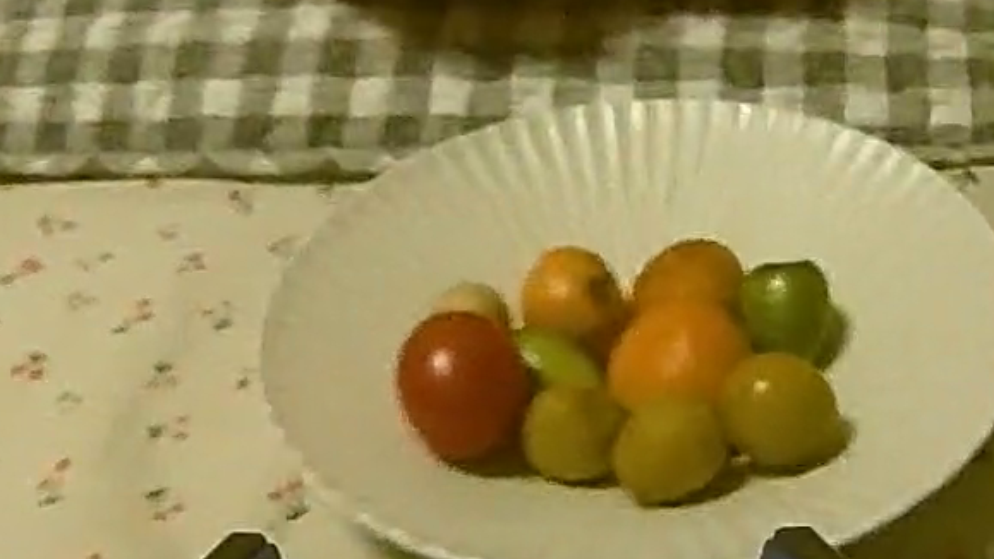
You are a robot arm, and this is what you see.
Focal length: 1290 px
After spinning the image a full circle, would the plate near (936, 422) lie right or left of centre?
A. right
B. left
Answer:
A
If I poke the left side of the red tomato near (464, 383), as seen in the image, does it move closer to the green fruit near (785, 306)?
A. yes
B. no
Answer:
A
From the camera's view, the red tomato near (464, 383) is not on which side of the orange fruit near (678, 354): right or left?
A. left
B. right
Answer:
B
